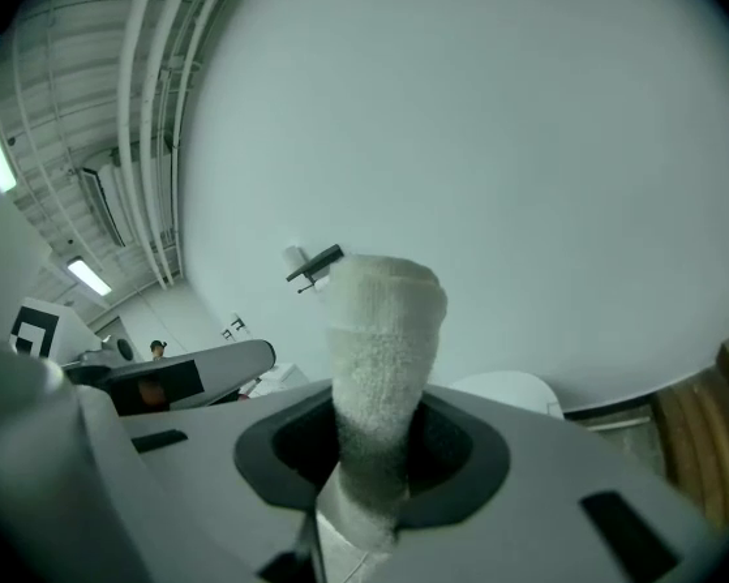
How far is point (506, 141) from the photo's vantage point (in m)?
0.297

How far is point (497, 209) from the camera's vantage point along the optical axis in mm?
379

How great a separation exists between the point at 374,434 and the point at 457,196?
1.634 feet

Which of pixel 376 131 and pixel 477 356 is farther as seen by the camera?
pixel 477 356

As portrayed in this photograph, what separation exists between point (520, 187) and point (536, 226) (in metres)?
0.096

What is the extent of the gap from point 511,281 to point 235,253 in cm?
153.7

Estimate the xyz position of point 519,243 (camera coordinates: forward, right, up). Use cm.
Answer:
(38.5, 36.6, 11.3)

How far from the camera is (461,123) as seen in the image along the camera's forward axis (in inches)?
12.83

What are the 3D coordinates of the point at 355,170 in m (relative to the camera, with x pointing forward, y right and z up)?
(0.521, -0.029, 0.353)

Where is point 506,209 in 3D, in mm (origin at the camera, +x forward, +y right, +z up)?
(368, 322, 187)

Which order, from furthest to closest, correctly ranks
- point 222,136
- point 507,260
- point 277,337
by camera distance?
point 277,337 > point 222,136 > point 507,260

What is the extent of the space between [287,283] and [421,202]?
2.679ft

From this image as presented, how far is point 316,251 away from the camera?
2.561ft

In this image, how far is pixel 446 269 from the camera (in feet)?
1.722

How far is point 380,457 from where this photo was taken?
7.5 cm

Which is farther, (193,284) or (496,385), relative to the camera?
(193,284)

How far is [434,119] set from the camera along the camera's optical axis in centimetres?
34.9

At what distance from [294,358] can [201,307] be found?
3.105 metres

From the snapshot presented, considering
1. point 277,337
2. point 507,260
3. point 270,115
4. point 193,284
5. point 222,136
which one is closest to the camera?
point 507,260

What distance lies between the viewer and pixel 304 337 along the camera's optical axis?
4.087 feet

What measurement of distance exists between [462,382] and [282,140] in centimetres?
104.8

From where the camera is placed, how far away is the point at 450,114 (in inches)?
12.83

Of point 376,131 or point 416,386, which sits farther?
point 376,131
